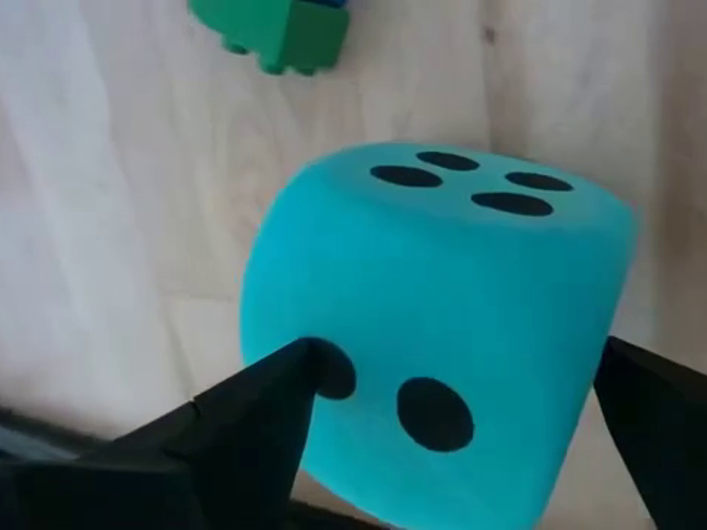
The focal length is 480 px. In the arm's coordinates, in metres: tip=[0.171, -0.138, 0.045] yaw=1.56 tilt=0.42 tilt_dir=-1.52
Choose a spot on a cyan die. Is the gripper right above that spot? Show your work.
Cyan die: at (438, 301)
Where the gripper would land: (450, 353)
Offset right in the image ≈ 0.003 m
Offset up in the image ≈ 0.022 m
Image right, in the arm's axes = (cos(yaw), sin(yaw)) = (cos(1.56), sin(1.56)) = (0.011, 1.000)
Image up, in the arm's axes = (-sin(yaw), cos(yaw)) = (-1.000, 0.011)
Move = offset right * image right + offset up * image up = 0.003 * (0.011, 1.000) + 0.022 * (-1.000, 0.011) = (-0.022, 0.003) m
Goal = tip + move = (0.171, -0.138) + (-0.022, 0.003) = (0.149, -0.135) m
Distance to move = sqrt((-0.022)^2 + 0.003^2) = 0.022 m
Lined up (within 0.02 m)? 0.022 >= 0.02, so no
